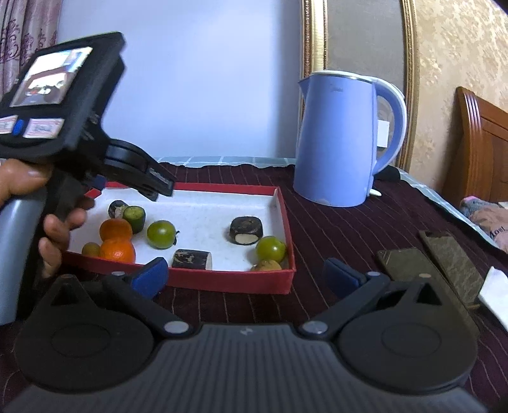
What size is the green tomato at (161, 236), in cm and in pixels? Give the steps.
Physical size ≈ 3.4 cm
Endpoints: (159, 220), (164, 249)
Apparent size = sqrt((164 - 159)^2 + (249 - 220)^2) = 29 px
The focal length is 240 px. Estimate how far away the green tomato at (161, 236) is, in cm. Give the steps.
Depth = focal length * physical size / apparent size = 240 * 3.4 / 29 = 28.1 cm
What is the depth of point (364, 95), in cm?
32.8
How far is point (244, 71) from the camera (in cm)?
75.5
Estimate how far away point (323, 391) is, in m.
0.034
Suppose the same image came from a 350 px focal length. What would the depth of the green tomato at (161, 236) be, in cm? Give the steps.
Depth = focal length * physical size / apparent size = 350 * 3.4 / 29 = 41.0 cm
